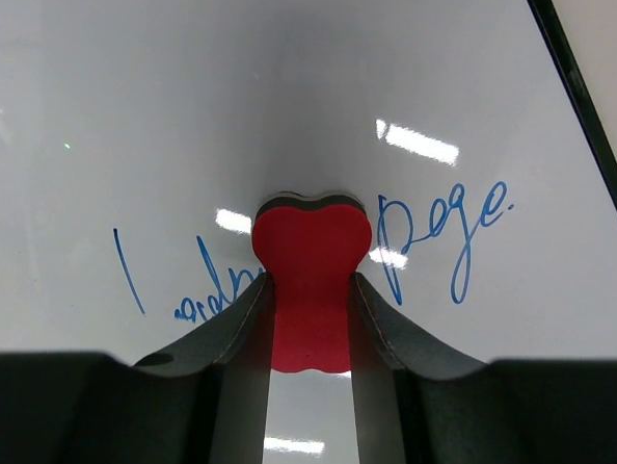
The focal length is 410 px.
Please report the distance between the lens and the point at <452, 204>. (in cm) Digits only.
15.1

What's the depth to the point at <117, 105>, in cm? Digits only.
13.9

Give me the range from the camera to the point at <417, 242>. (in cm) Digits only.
15.8

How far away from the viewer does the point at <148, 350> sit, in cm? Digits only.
18.2

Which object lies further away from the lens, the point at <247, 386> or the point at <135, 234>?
point at <135, 234>

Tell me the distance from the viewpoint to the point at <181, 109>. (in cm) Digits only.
13.9

